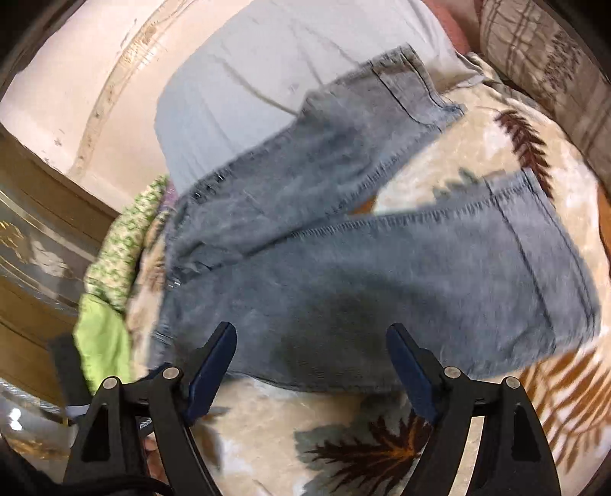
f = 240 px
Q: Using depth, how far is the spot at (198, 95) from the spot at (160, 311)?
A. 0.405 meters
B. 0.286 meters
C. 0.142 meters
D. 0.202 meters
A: A
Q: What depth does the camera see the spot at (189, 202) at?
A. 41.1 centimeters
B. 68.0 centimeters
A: A
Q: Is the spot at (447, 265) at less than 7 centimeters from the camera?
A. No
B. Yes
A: A
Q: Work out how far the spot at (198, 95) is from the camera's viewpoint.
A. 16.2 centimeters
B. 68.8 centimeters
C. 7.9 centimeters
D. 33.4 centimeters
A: D
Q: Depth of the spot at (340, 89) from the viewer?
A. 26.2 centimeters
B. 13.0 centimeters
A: A
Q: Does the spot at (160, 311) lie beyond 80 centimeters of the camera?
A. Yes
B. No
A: B
